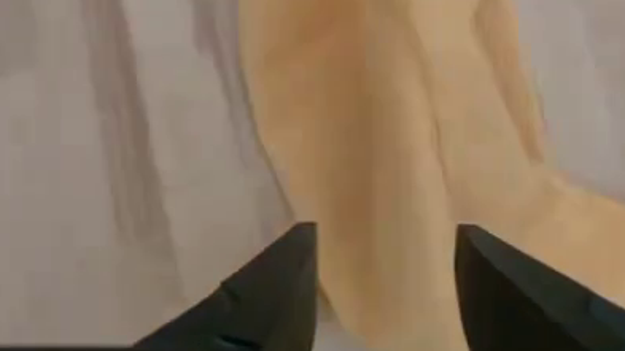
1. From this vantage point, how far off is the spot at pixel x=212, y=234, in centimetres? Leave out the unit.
28.3
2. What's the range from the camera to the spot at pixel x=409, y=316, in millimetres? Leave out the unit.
263
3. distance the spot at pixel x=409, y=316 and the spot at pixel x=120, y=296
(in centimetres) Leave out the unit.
15.0
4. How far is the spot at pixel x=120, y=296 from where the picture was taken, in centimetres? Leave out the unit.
27.5
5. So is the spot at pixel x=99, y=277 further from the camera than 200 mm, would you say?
yes
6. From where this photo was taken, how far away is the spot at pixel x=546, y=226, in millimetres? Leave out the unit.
300
